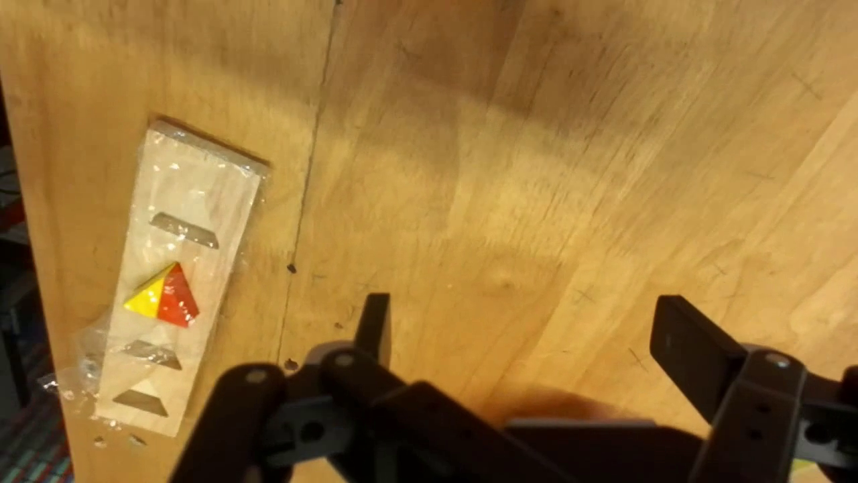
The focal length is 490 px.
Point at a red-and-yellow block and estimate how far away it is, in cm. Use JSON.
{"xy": [162, 300], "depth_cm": 25.5}
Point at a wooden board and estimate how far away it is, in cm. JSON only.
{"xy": [198, 178], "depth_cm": 23.4}
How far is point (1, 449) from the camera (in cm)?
107.6
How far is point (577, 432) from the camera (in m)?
0.094
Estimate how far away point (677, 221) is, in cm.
25.5
